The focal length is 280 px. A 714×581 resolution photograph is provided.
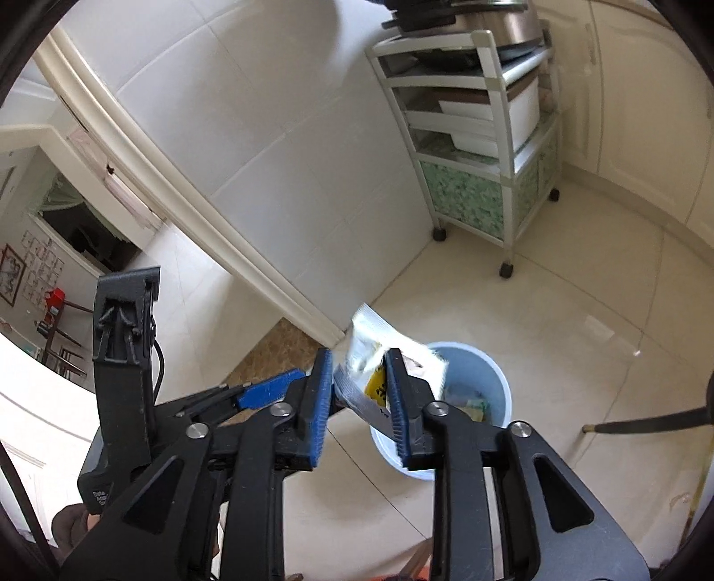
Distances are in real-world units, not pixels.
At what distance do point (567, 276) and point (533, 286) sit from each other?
0.119 meters

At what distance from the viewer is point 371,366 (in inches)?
4.92

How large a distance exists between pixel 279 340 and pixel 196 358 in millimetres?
539

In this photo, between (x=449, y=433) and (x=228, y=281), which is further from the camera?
(x=228, y=281)

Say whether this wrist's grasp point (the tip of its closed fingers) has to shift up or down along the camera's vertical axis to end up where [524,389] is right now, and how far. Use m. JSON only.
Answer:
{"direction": "down", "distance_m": 0.210}

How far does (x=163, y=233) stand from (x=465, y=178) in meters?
3.106

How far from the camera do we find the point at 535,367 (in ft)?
1.839

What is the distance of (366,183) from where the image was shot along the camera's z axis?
25.48 inches

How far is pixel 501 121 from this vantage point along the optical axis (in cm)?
39.4

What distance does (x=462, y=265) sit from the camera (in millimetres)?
812

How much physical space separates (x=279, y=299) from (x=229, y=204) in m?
0.278

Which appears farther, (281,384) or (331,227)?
(331,227)

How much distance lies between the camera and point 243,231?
534 mm

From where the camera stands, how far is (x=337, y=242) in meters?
0.692

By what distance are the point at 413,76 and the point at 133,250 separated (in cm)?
372.0

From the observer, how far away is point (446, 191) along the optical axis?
2.284ft

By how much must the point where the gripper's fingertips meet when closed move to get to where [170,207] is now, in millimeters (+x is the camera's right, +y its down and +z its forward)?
(-345, -185, 283)

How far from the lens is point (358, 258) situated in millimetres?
761

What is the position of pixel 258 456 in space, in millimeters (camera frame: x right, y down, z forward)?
(-25, 43, 57)

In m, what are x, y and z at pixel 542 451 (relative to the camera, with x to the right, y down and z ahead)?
(0.052, 0.045, 0.053)

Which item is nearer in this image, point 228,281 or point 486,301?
point 486,301

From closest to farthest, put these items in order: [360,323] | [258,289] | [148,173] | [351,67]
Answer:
[360,323] → [148,173] → [351,67] → [258,289]

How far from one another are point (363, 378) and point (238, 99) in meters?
0.511

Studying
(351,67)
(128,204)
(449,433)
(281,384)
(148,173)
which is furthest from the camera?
(128,204)

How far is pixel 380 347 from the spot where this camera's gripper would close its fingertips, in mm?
14

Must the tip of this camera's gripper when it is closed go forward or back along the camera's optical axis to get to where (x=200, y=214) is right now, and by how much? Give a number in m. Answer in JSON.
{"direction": "forward", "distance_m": 0.329}

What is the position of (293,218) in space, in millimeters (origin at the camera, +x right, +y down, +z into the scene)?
(-137, -153, 588)
